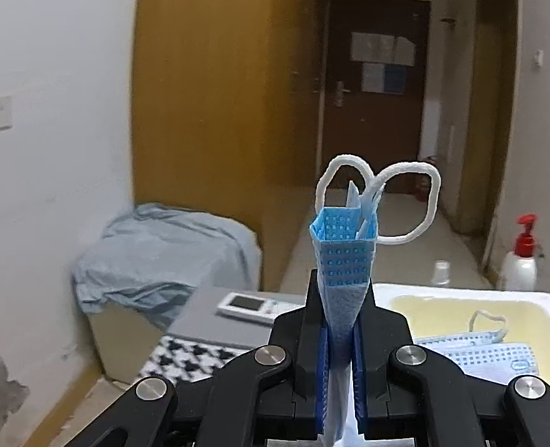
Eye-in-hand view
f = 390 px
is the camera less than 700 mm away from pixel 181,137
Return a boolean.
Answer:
false
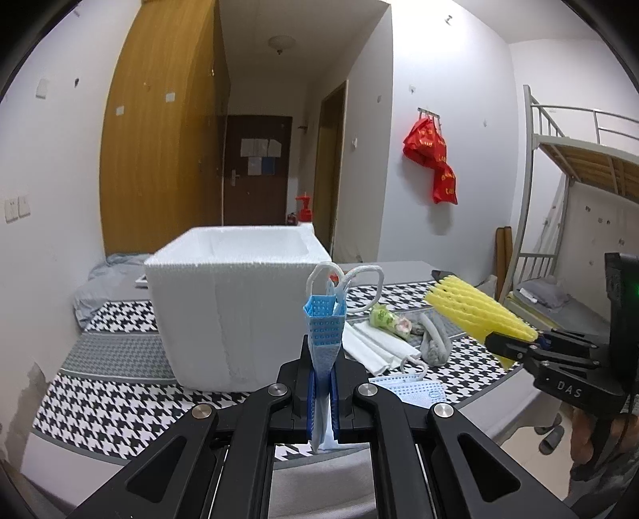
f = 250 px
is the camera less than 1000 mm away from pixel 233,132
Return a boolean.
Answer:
false
